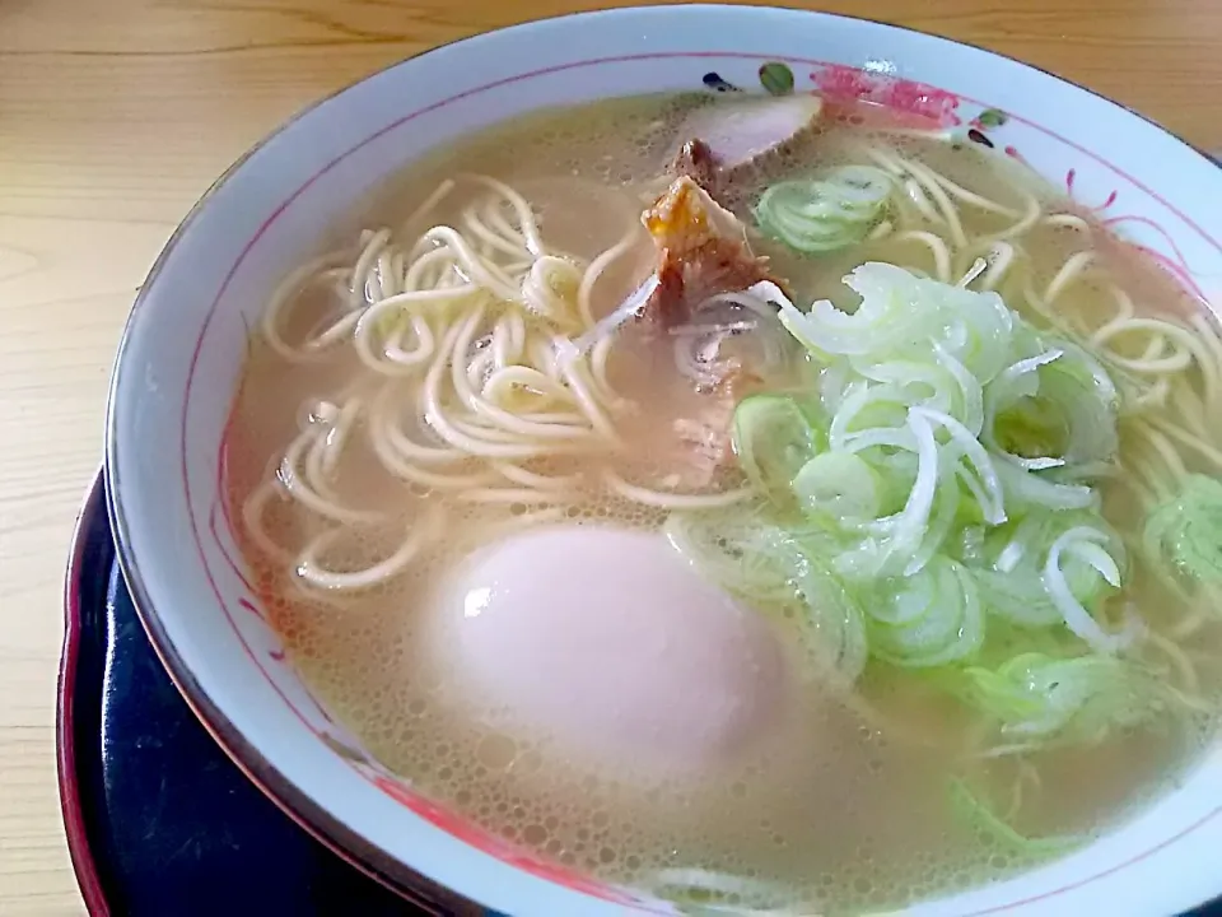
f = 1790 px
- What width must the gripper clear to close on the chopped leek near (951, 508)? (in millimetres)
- It measures about 58 millimetres.
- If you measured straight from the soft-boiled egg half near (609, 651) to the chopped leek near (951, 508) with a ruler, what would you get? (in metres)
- Around 0.054 metres.
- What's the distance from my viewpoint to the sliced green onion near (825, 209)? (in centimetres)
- That's 30.9 centimetres.
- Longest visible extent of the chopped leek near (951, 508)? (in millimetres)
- I'd put the chopped leek near (951, 508) at 84 millimetres.
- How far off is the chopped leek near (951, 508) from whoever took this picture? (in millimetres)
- It's about 254 millimetres away.
